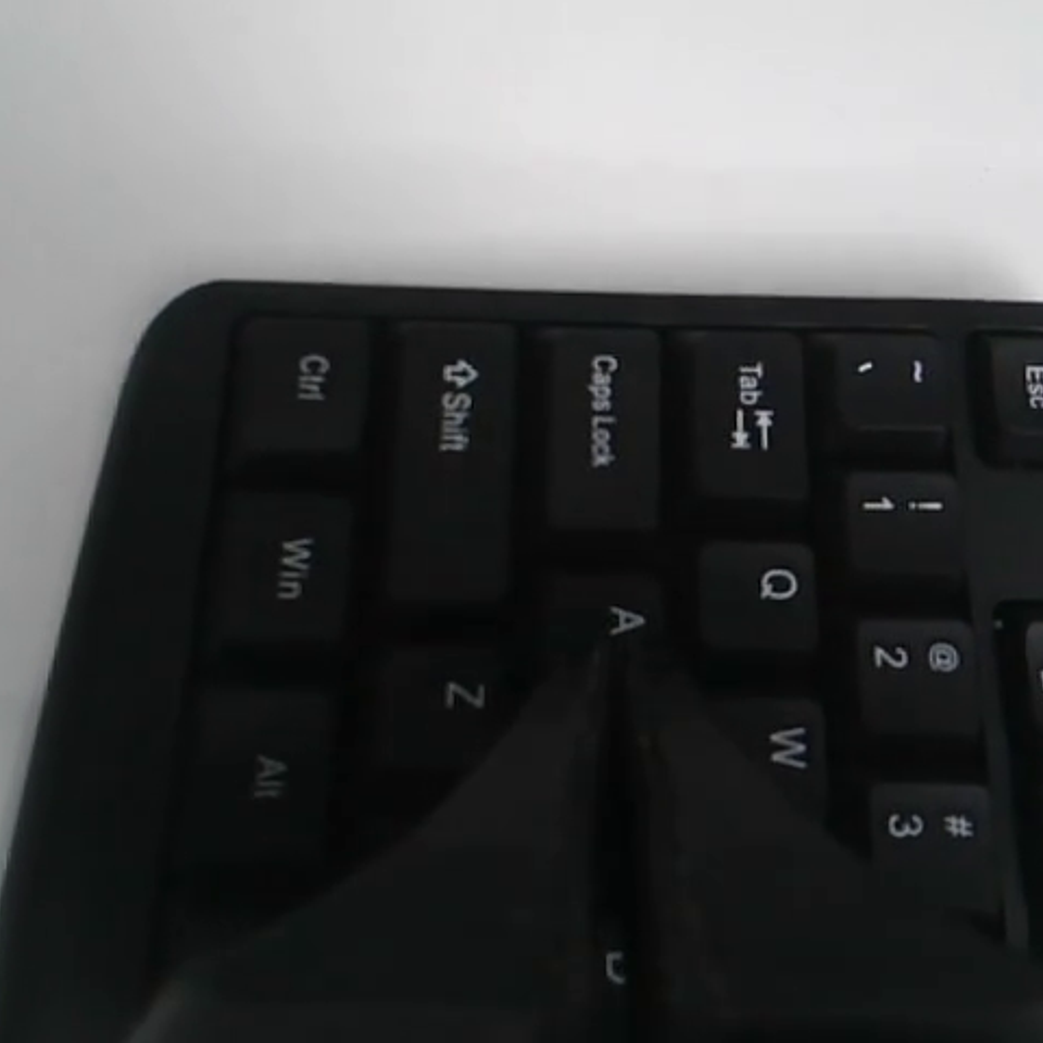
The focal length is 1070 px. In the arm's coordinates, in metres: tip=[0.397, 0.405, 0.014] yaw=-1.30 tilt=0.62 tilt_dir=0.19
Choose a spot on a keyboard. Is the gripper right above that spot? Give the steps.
Keyboard: pixel (889, 516)
Spot straight below the gripper: (597, 776)
Error right in the image ≈ 0.035 m
Error up in the image ≈ 0.032 m
Image right, in the arm's axes = (cos(yaw), sin(yaw)) = (cos(-1.30), sin(-1.30)) = (0.267, -0.964)
Image up, in the arm's axes = (-sin(yaw), cos(yaw)) = (0.964, 0.267)
Move = error right * image right + error up * image up = 0.035 * (0.267, -0.964) + 0.032 * (0.964, 0.267) = (0.040, -0.025) m
Target = tip + move = (0.397, 0.405) + (0.040, -0.025) = (0.437, 0.380) m
Length of the move = sqrt(0.040^2 + (-0.025)^2) = 0.047 m
Lined up (within 0.02 m)? 0.047 >= 0.02, so no
